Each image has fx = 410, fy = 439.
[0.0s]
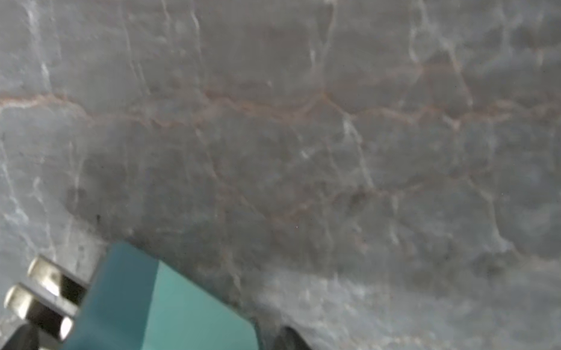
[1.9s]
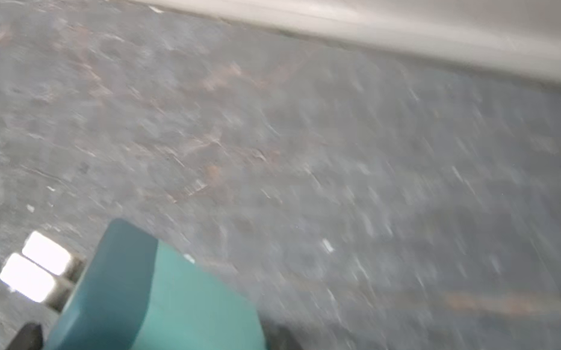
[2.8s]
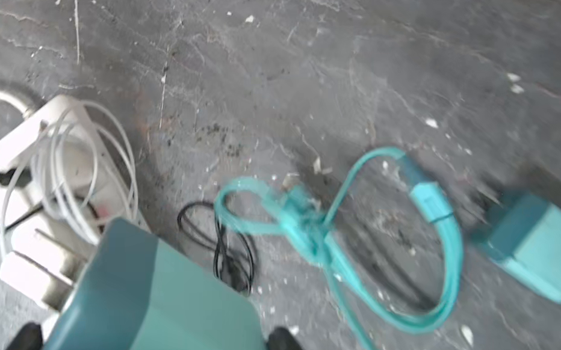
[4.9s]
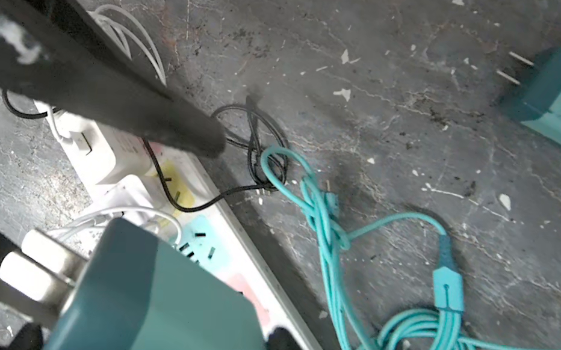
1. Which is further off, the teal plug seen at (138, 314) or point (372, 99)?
point (372, 99)
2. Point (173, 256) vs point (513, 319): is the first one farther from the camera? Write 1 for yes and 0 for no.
0
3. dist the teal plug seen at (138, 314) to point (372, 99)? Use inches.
~10.1 inches
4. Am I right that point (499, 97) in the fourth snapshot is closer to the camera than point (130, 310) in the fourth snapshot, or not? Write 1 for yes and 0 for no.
0
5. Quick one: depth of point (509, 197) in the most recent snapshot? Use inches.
~12.1 inches
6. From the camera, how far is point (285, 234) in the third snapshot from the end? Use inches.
~13.9 inches
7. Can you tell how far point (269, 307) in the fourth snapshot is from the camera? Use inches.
~11.1 inches
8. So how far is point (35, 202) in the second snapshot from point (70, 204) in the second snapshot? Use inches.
~1.5 inches
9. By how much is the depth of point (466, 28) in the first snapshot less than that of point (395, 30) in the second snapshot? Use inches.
10.9 inches
